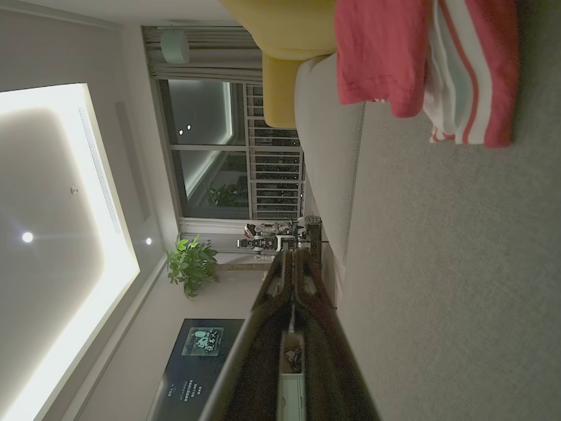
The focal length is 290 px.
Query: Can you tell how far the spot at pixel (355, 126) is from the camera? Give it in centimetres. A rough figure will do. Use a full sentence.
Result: Looking through the camera, the spot at pixel (355, 126) is about 63cm away.
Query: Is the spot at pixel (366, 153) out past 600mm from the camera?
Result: no
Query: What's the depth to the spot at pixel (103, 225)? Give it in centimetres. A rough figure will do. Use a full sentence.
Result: From where the picture was taken, the spot at pixel (103, 225) is about 312cm away.
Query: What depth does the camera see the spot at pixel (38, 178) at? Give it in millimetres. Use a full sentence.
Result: The estimated depth of the spot at pixel (38, 178) from the camera is 2355mm.
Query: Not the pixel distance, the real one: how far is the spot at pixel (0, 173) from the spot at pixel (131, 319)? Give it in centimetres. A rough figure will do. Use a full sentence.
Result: Measured point to point, the spot at pixel (0, 173) and the spot at pixel (131, 319) are 201cm apart.
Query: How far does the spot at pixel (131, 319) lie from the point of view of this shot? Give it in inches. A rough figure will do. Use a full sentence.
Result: In this image, the depth of the spot at pixel (131, 319) is roughly 130in.
